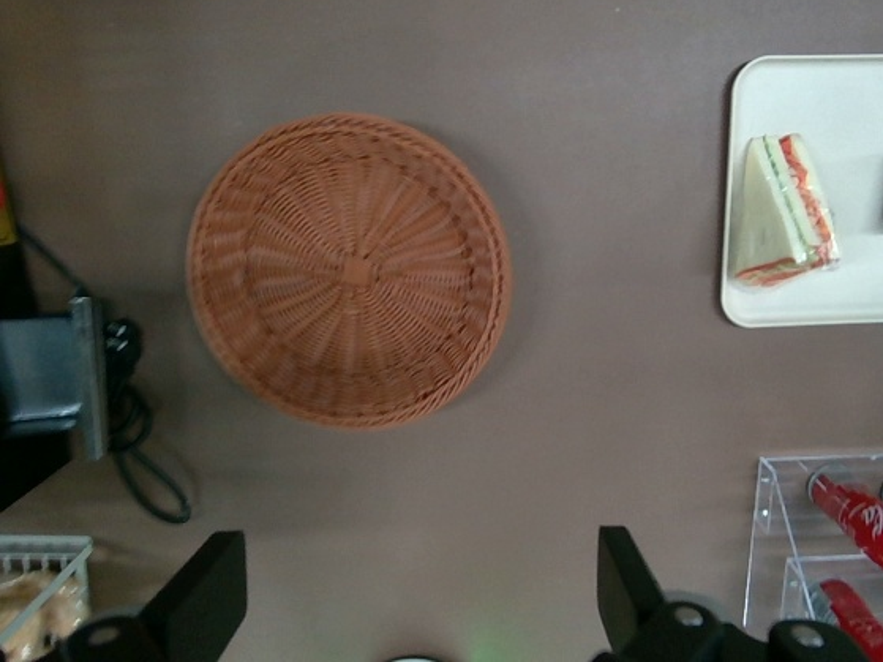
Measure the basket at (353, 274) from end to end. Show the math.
True span ≈ 28.6 cm
Edge pixels: (188, 270), (509, 270)
Span in pixels = 509 − 188 = 321 px
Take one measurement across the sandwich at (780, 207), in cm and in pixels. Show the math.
True span ≈ 8.7 cm
Edge pixels: (732, 218), (824, 199)
Span in pixels = √((824 − 732)² + (218 − 199)²) = 94 px
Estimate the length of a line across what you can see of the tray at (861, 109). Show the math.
True span ≈ 26.7 cm
Edge pixels: (866, 56), (866, 321)
Span in pixels = 321 − 56 = 265 px
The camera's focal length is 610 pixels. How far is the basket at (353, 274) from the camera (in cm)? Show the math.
Distance from the camera = focal length × true span / span in pixels = 610 × 28.6 / 321 = 54.3 cm
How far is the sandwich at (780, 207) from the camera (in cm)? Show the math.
Distance from the camera = focal length × true span / span in pixels = 610 × 8.7 / 94 = 56.5 cm
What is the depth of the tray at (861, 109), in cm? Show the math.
Distance from the camera = focal length × true span / span in pixels = 610 × 26.7 / 265 = 61.5 cm
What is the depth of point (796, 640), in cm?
9.6
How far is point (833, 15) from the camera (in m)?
0.574
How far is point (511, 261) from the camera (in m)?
0.615
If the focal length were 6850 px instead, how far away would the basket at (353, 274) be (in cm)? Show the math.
Distance from the camera = focal length × true span / span in pixels = 6850 × 28.6 / 321 = 610.3 cm
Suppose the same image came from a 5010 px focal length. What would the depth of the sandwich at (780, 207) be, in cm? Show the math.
Distance from the camera = focal length × true span / span in pixels = 5010 × 8.7 / 94 = 463.7 cm
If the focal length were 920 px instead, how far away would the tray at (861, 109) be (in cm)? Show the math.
Distance from the camera = focal length × true span / span in pixels = 920 × 26.7 / 265 = 92.7 cm
